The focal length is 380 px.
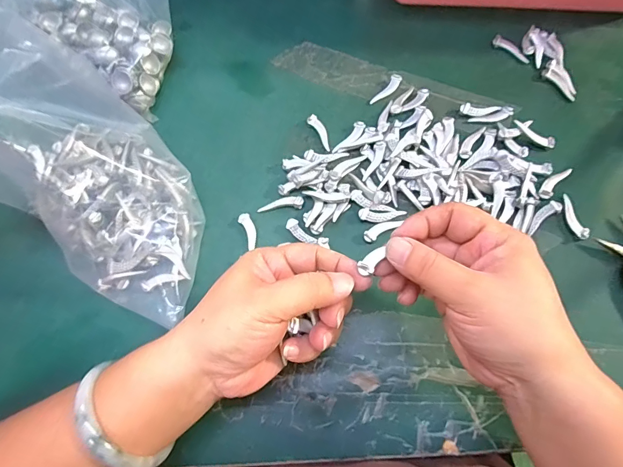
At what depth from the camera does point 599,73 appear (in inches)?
14.10

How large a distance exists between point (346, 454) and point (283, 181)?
0.214 meters

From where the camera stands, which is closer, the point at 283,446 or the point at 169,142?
the point at 283,446

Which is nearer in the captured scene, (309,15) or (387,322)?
(387,322)

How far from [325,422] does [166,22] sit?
0.388 m

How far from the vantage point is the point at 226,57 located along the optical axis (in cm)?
39.5

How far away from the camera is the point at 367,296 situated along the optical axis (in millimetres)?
297

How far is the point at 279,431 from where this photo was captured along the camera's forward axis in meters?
0.265

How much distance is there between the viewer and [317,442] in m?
0.263

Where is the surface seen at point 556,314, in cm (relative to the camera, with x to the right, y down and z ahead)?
(12.2, 4.1, 19.2)

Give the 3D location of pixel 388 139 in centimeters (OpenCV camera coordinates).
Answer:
(6.7, -8.1, 33.4)

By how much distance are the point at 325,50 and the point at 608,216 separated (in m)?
0.293

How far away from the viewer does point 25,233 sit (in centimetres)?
32.6

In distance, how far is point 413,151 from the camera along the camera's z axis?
0.336 metres

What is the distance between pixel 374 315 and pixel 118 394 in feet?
0.575

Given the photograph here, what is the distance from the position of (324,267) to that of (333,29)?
280 mm

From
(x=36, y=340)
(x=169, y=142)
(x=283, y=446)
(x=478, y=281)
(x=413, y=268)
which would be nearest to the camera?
(x=478, y=281)

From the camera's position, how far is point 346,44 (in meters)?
0.390

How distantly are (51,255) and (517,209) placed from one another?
1.258 ft

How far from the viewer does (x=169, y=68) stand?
38.8 centimetres

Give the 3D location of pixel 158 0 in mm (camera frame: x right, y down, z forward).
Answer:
(-146, -222, 367)

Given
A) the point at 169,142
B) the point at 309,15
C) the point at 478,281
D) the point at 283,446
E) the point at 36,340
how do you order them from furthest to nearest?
1. the point at 309,15
2. the point at 169,142
3. the point at 36,340
4. the point at 283,446
5. the point at 478,281
